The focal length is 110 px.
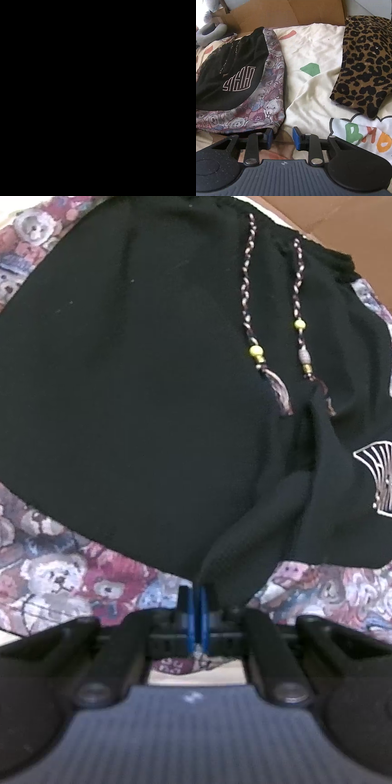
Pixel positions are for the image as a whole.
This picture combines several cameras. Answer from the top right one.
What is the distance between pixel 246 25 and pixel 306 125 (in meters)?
0.82

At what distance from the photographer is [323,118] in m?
0.17

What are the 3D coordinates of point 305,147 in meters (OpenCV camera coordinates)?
(0.011, 0.043, 0.091)

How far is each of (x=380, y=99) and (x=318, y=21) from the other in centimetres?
43.6

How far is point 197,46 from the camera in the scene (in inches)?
22.83

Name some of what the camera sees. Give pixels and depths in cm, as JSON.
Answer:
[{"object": "cream printed bedsheet", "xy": [313, 49], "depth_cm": 30.9}, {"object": "bear print cloth", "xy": [263, 108], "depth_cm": 21.0}, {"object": "leopard-print garment", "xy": [372, 64], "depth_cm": 18.1}, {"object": "black shorts", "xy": [230, 72], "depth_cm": 31.3}]

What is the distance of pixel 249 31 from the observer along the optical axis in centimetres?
68.0

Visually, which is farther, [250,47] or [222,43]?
[222,43]

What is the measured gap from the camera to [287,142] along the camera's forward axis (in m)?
0.18

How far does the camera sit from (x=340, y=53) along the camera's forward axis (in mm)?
264

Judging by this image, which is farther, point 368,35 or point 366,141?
point 368,35

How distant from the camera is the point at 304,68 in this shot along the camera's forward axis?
272mm

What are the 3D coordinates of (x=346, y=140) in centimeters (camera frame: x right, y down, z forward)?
(7.9, 6.2, 14.5)

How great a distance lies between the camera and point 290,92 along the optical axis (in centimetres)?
24.0

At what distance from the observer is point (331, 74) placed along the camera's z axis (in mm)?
232

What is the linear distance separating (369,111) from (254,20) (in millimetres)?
776

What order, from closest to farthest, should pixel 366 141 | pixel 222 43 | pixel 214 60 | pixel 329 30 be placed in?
1. pixel 366 141
2. pixel 329 30
3. pixel 214 60
4. pixel 222 43

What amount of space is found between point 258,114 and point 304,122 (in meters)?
0.09
